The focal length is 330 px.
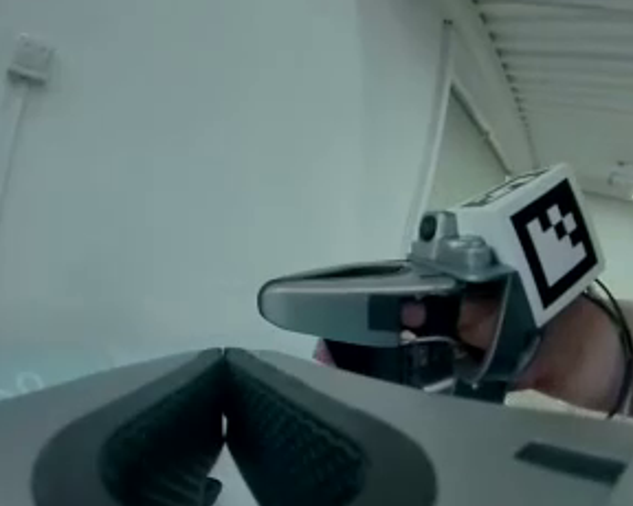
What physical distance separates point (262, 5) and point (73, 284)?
0.965 m

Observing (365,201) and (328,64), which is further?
(365,201)

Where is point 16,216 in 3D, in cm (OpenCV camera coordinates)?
(-62.8, -5.4, 51.9)

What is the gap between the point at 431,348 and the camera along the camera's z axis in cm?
21.0

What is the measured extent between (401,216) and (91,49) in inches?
67.02

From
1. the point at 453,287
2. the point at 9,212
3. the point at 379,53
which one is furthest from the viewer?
the point at 379,53

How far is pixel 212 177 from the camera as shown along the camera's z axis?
879 mm

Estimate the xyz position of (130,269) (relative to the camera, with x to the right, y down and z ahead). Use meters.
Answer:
(-0.470, 0.057, 0.770)

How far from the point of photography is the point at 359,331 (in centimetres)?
17.8

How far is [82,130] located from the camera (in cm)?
57.3

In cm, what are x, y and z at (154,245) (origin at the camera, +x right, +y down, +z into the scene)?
(-42.0, -1.0, 80.6)

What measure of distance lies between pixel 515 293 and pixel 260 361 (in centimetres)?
13.6

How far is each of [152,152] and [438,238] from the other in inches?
28.75

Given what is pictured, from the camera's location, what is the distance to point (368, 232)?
165.9 centimetres

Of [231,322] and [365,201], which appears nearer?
[231,322]

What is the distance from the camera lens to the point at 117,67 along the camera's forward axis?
1.914 feet

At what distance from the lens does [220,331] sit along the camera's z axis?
1.083 meters

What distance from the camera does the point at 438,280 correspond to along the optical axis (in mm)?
183

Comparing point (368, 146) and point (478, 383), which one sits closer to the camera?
point (478, 383)

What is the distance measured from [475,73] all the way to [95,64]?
9.327ft

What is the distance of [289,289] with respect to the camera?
182 millimetres

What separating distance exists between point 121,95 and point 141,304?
1.829ft

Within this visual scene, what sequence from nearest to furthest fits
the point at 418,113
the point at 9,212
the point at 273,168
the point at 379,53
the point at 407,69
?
the point at 9,212 < the point at 273,168 < the point at 379,53 < the point at 407,69 < the point at 418,113
